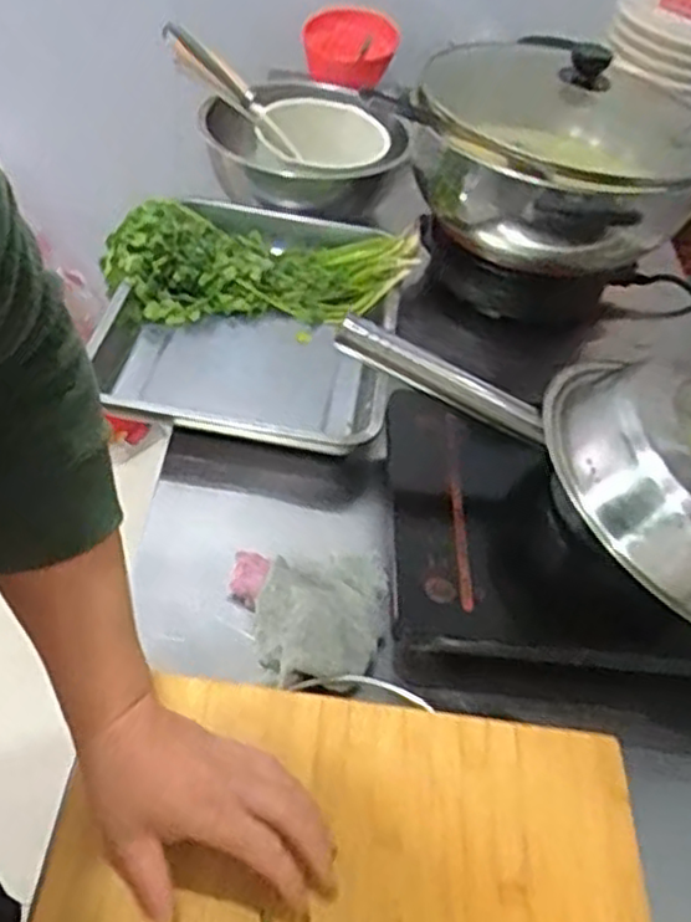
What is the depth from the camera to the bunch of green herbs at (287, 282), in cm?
92.9
